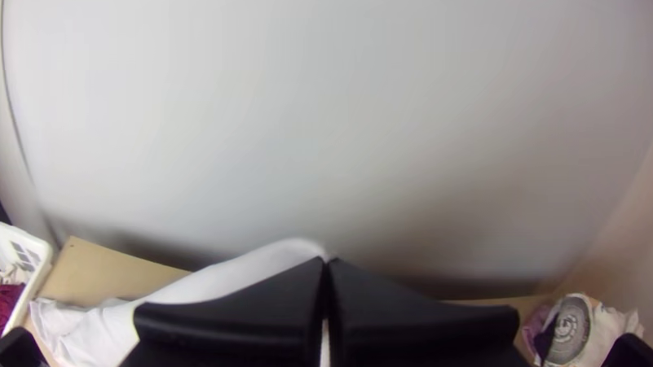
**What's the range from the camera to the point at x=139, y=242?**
Looks like 23.0 in.

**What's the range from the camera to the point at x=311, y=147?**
Looks like 17.3 in.

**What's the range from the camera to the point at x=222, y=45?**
Looks like 13.9 in.

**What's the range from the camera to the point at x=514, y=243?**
Looks like 22.2 in.

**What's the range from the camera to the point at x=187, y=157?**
Looks like 17.9 in.

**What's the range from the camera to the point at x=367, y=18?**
Looks like 13.0 in.

